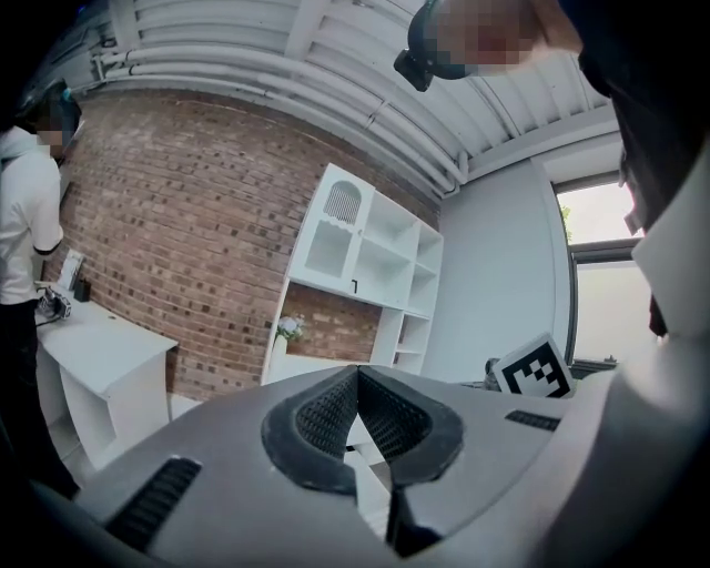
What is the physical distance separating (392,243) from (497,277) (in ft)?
2.820

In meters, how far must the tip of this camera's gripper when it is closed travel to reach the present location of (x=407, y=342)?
1.229

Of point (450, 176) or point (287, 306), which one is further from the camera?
point (450, 176)

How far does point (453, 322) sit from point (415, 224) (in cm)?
86.4

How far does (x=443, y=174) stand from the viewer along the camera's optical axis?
127.6 cm

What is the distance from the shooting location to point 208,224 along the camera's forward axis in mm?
740

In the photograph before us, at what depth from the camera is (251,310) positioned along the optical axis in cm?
85.4

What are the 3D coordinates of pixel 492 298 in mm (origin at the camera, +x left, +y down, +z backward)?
(-1011, 123, -1050)

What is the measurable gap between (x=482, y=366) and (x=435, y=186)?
160.4 cm

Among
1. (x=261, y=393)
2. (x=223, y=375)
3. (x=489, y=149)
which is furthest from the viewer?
(x=489, y=149)

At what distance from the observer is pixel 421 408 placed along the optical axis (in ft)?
0.199

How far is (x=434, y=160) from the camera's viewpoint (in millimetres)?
1448

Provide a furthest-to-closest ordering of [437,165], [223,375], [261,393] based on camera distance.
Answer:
[437,165]
[223,375]
[261,393]

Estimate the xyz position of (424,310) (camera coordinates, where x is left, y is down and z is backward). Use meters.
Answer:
(-0.490, 0.199, -1.153)

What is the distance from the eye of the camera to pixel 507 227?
3.386ft

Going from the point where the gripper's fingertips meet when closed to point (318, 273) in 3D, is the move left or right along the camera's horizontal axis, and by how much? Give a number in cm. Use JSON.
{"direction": "left", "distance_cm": 17.5}

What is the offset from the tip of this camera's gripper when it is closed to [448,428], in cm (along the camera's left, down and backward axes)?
(-3.1, 0.8, 5.8)

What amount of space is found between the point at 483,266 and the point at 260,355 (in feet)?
5.629

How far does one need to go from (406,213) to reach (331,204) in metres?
0.532

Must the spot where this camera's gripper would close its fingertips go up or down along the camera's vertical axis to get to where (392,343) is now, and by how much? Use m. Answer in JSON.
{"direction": "down", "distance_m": 0.319}

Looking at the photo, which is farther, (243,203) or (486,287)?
(486,287)

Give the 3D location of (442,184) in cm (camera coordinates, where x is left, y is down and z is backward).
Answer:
(-79.4, -91.2, -133.0)

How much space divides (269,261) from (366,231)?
0.676m

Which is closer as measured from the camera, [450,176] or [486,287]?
[486,287]

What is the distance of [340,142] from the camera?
1.144 metres

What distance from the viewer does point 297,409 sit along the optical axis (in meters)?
0.061

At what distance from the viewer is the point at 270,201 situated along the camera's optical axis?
2.988ft
